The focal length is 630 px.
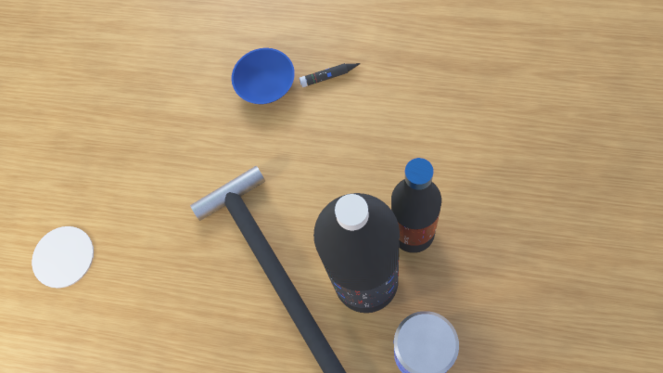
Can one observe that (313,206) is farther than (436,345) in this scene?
Yes

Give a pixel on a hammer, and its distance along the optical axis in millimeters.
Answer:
[274, 271], 849 millimeters

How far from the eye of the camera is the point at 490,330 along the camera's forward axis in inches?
32.30

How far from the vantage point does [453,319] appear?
83.0cm

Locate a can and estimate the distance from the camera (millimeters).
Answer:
(425, 346), 715 millimeters

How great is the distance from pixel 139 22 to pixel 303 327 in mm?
584

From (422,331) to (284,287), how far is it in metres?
0.208

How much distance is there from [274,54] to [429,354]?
1.686 ft

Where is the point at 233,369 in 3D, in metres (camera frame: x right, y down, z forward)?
(-0.130, 0.242, 0.834)

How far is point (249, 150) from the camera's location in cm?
94.3

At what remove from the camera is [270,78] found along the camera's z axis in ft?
3.211

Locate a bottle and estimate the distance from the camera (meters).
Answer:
(416,206), 0.712 meters

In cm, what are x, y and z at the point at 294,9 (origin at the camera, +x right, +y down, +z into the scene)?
(-6.1, -29.0, 102.4)

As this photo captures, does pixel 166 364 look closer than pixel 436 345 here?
No

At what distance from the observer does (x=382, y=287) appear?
2.342 ft

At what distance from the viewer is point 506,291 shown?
2.742ft

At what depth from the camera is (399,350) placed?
2.351 feet

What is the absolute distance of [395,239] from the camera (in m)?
0.629

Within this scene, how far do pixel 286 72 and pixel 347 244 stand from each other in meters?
0.447
